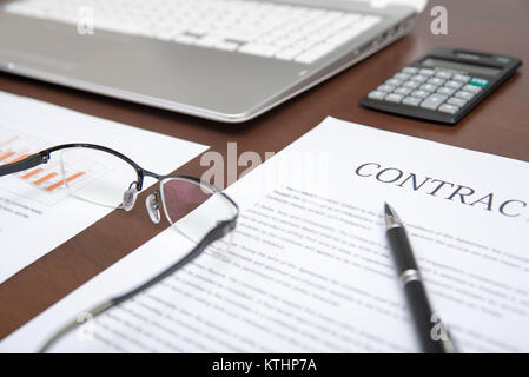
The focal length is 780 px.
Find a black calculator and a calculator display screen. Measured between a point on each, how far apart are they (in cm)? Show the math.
Black calculator: at (442, 85), depth ≈ 49.9 cm
Calculator display screen: at (460, 66), depth ≈ 52.6 cm
Difference in the image plane ≈ 2.4 cm
Depth difference = 52.6 − 49.9 = 2.7 cm
Total distance = √(difference in the image plane² + depth difference²) = √(2.4² + 2.7²) = 3.6 cm
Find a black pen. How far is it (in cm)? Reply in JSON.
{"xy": [415, 289], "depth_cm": 35.7}
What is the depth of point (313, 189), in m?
0.429
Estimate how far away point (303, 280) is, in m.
0.373
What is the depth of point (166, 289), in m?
0.376
